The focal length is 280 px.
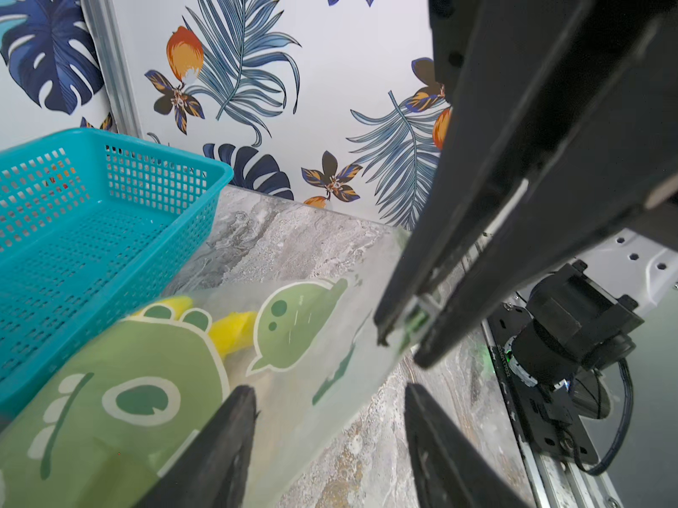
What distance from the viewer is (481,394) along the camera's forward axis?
0.357 m

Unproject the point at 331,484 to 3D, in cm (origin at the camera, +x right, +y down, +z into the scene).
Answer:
(-0.7, 19.2, 26.3)

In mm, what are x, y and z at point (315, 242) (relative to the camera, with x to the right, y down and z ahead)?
(-42, -20, 501)

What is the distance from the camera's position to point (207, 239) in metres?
0.452

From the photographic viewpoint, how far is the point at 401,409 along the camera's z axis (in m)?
0.324

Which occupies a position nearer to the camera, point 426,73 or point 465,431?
point 465,431

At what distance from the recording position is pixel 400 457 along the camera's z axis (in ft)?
0.950

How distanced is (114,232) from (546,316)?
1.910ft

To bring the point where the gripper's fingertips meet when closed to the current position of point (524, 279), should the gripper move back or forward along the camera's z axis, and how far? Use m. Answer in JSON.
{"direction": "back", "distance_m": 0.033}

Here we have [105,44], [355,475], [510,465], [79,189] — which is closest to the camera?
[355,475]

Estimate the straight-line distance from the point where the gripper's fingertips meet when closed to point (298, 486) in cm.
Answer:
21.6

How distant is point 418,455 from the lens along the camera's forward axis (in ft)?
0.289

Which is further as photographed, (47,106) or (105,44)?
(105,44)

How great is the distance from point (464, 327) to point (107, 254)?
474mm

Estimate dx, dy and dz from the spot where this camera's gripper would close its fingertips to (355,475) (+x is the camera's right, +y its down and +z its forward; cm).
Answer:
(1.7, 14.4, 17.4)

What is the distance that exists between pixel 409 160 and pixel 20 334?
0.603 meters

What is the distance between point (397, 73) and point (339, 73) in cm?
10.2

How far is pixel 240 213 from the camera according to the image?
51.6 centimetres

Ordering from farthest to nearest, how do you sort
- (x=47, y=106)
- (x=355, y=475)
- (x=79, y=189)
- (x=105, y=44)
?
(x=105, y=44) → (x=47, y=106) → (x=79, y=189) → (x=355, y=475)

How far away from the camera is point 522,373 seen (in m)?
0.369

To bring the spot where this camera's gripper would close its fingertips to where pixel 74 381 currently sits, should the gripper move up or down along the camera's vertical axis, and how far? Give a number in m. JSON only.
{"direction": "down", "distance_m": 0.032}

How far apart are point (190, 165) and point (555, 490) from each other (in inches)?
22.57

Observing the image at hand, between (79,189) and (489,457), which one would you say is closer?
(489,457)

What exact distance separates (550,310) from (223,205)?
0.512 metres

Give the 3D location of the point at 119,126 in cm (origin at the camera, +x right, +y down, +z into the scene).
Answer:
(-47.2, -25.8, 58.7)

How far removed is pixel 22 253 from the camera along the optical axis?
14.14 inches

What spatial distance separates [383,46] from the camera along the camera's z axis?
0.457 meters
